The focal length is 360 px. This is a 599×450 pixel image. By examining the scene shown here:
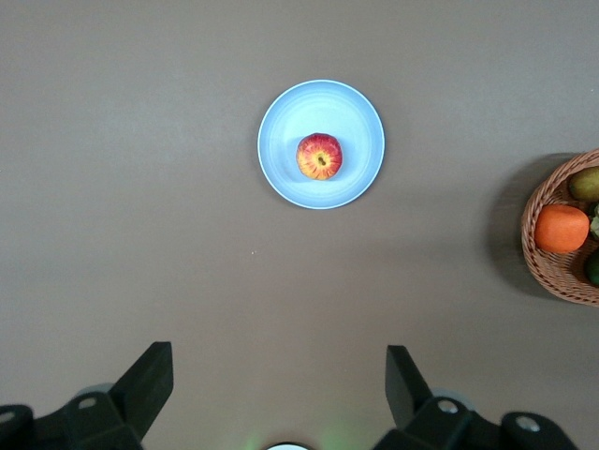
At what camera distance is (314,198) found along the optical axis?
23.43 inches

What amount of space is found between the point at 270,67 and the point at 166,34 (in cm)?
17.0

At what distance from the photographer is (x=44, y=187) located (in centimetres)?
61.7

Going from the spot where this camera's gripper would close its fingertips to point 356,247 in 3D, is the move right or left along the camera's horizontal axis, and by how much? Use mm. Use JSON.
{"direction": "right", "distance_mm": 103}

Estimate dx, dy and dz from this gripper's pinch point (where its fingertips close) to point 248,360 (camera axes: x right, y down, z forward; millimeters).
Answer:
(-90, 182, 508)

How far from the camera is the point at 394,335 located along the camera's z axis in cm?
65.5

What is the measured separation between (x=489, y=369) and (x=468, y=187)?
1.120ft

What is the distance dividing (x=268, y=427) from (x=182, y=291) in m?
0.314

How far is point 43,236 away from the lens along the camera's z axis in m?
0.635

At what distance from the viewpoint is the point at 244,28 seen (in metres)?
0.560

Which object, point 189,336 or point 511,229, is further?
point 189,336

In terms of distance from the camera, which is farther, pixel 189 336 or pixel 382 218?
pixel 189 336

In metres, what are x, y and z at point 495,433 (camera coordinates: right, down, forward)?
(0.054, 0.057, 0.100)

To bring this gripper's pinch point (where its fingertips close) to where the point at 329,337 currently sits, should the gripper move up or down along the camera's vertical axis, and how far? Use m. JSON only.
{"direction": "down", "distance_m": 0.134}

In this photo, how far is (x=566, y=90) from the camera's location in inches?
22.27

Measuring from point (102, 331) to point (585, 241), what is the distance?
85.4 cm

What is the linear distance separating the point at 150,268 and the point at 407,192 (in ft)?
1.528

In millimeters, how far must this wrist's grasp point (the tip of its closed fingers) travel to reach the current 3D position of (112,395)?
71

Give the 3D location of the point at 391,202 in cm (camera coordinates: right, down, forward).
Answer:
(14.9, -4.5, 60.8)

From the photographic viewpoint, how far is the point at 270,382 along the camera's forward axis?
681 millimetres

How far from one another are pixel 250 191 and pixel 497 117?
0.417 m

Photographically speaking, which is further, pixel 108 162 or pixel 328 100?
pixel 108 162

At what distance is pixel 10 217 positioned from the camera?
2.062 feet

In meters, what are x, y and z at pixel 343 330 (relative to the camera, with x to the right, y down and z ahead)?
(0.073, 0.183, 0.656)

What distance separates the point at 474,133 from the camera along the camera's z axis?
0.582 meters
